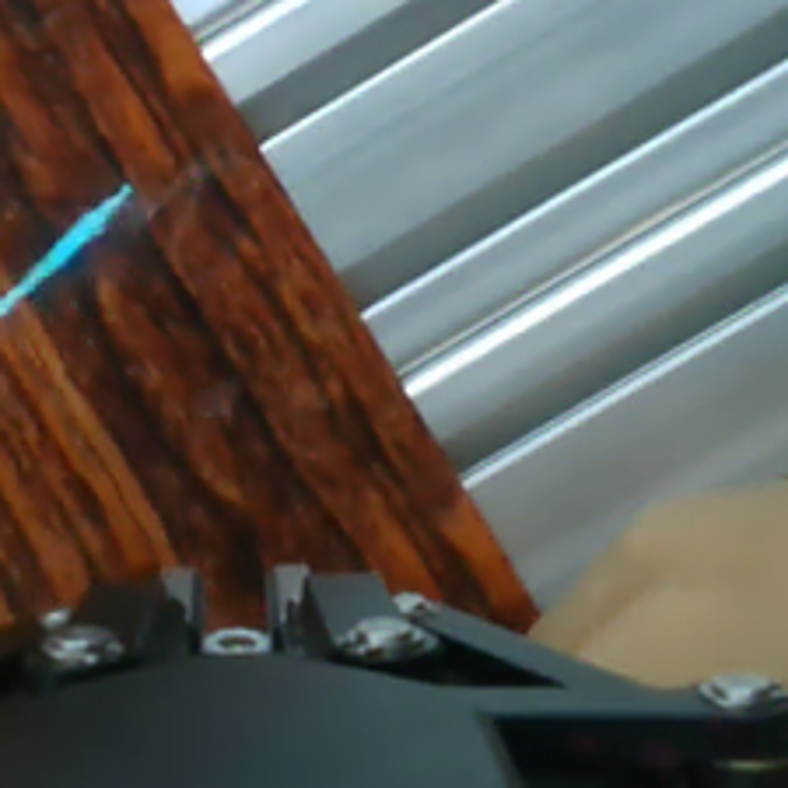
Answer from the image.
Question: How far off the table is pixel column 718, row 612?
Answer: It's 7.5 centimetres up.

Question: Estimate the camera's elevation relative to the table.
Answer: The camera is at 31.5 centimetres.

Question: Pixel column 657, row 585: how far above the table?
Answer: It's 6.6 centimetres up.

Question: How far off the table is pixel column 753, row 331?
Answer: Its height is 0.0 centimetres.

